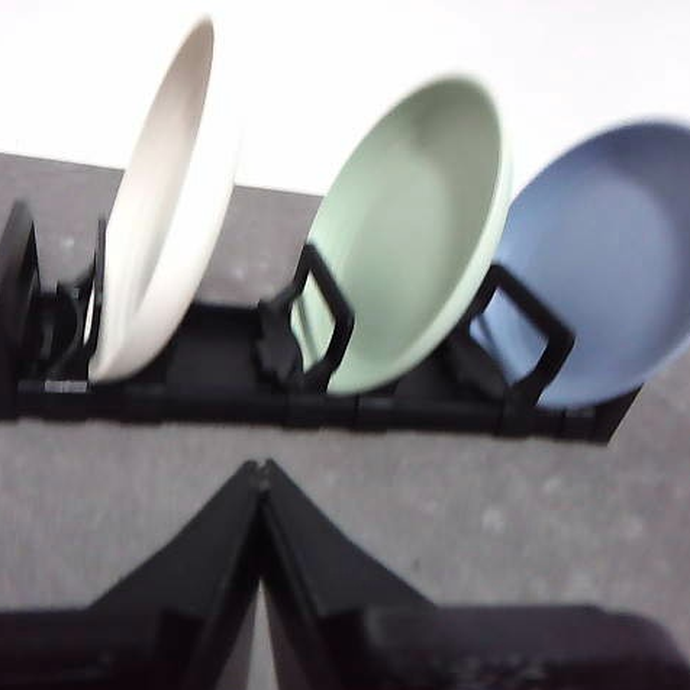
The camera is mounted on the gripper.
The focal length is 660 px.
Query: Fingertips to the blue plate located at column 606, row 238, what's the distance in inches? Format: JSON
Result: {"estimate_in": 16.9}
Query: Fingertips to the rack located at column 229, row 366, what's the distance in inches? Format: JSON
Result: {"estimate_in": 12.5}
